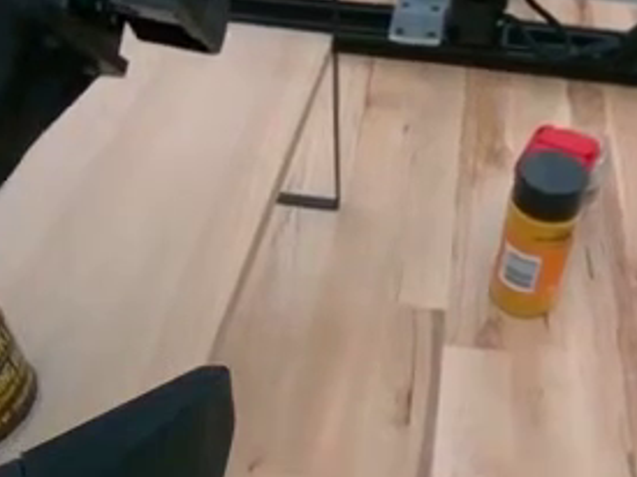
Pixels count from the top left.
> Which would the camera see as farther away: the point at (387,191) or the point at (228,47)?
The point at (387,191).
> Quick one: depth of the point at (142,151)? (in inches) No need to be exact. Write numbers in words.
Sixteen inches.
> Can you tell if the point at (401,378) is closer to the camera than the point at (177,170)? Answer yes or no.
No.
